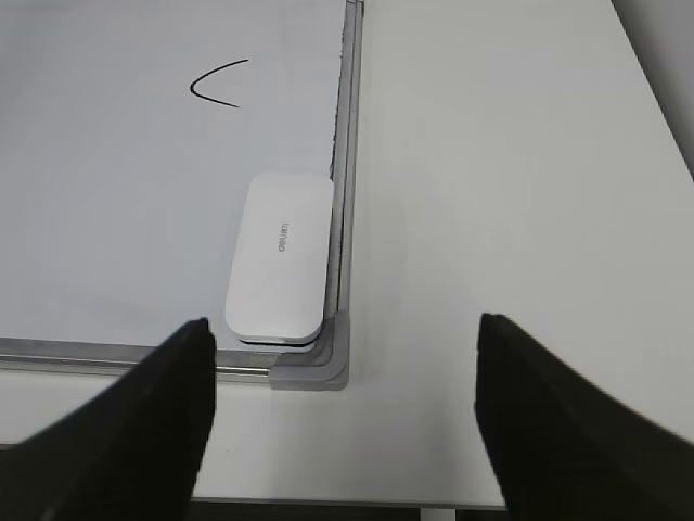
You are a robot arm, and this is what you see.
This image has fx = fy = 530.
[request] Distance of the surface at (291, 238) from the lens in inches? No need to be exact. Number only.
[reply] 14
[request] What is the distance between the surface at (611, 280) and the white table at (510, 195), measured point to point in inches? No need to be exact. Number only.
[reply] 4
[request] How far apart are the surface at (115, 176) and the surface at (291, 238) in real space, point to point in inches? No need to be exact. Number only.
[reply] 6
